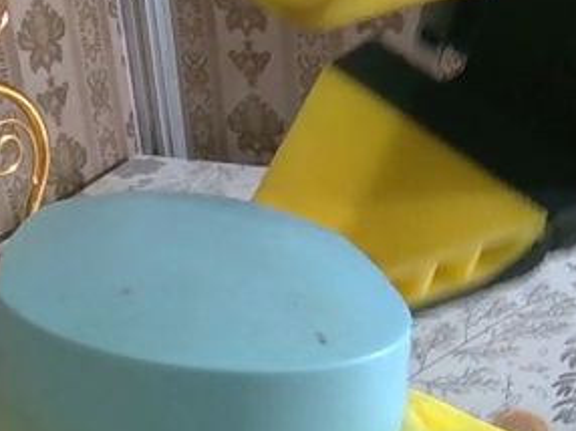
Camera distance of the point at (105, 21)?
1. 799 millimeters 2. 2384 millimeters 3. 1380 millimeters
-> 1
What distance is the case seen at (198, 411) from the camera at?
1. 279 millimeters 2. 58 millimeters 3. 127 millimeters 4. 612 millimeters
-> 2
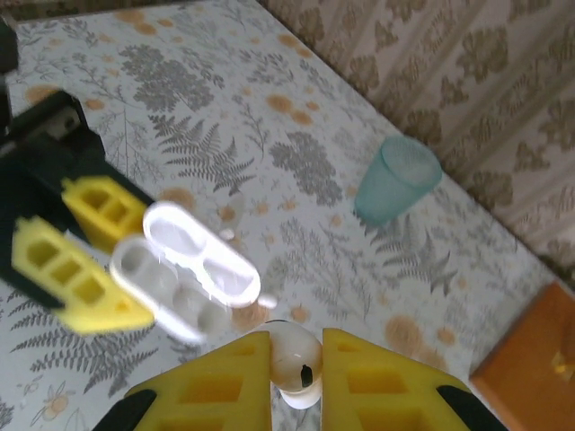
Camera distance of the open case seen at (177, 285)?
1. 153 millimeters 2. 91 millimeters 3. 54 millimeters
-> 1
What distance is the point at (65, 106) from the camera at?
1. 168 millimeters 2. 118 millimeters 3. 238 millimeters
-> 1
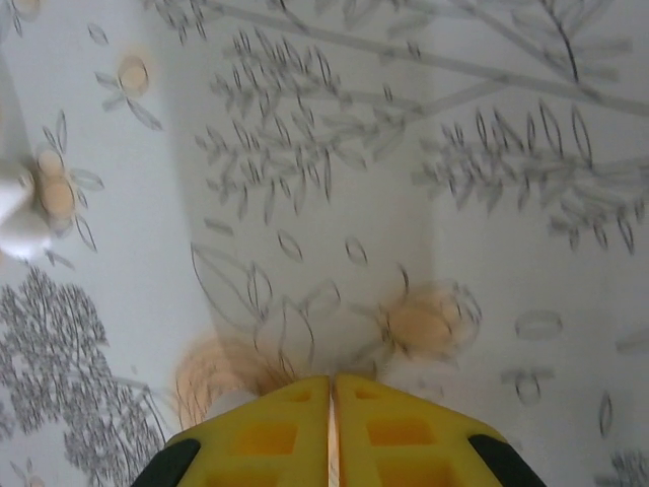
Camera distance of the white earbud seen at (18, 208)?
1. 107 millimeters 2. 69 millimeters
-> 1
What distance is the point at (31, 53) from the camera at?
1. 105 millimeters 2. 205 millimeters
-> 1
